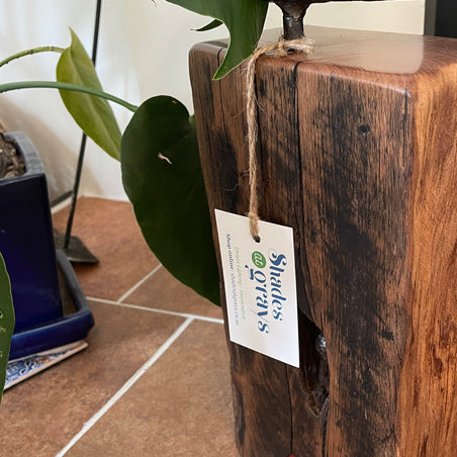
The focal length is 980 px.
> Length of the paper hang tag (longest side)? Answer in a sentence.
Measured along its longest side, the paper hang tag is about 9.3 cm.
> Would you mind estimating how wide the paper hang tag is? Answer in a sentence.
The breadth of the paper hang tag is about 4.4 cm.
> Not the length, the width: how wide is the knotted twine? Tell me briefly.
The knotted twine is approximately 0.5 cm in width.
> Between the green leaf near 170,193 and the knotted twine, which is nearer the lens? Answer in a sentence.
Comparing how far the knotted twine and the green leaf near 170,193 are from the camera, the nearer is the knotted twine.
